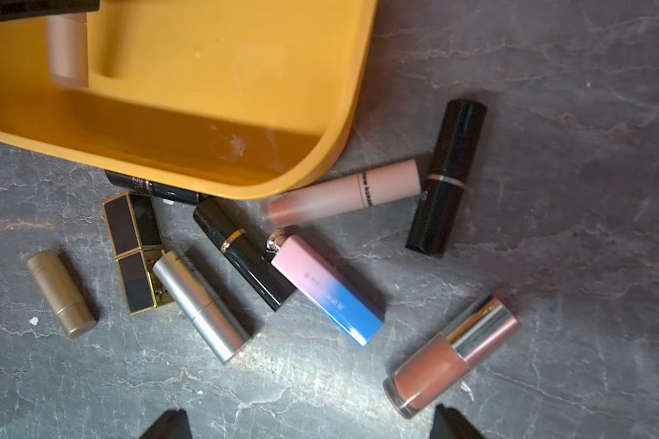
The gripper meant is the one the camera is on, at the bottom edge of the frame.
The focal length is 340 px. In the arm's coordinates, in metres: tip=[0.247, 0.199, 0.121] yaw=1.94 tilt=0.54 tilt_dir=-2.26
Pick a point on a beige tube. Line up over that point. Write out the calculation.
Beige tube: pixel (65, 26)
Spot straight below the gripper: (356, 340)
Gap right in the image ≈ -0.195 m
Gap up in the image ≈ 0.187 m
Image right, in the arm's axes = (cos(yaw), sin(yaw)) = (cos(1.94), sin(1.94)) = (-0.361, 0.933)
Image up, in the arm's axes = (-sin(yaw), cos(yaw)) = (-0.933, -0.361)
Move = gap right × image right + gap up × image up = -0.195 × (-0.361, 0.933) + 0.187 × (-0.933, -0.361) = (-0.104, -0.249) m
Goal = tip + move = (0.247, 0.199) + (-0.104, -0.249) = (0.143, -0.050) m
Length of the move = √((-0.104)² + (-0.249)²) = 0.270 m
Lined up before moving (within 0.02 m)? 0.270 ≥ 0.02, so no
